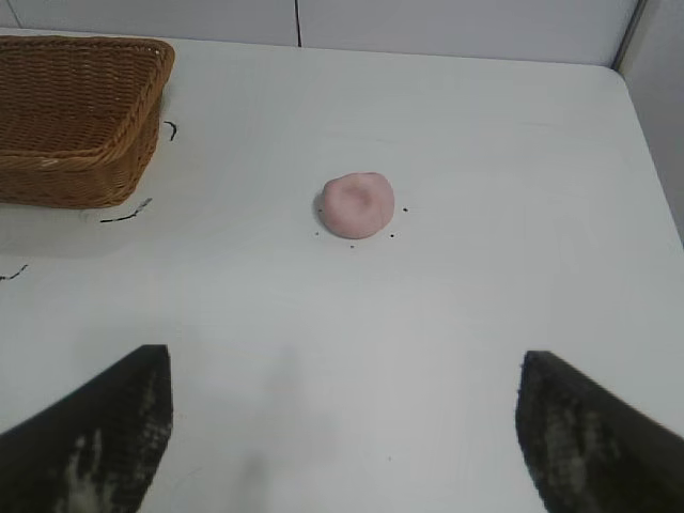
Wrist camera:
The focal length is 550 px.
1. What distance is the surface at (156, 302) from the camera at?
0.430 m
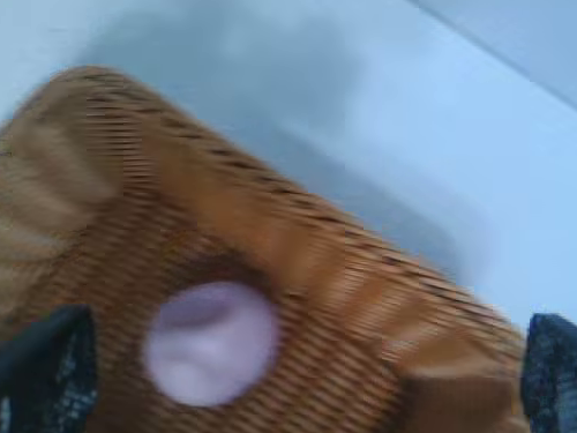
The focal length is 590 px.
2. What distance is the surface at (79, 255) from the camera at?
0.341 m
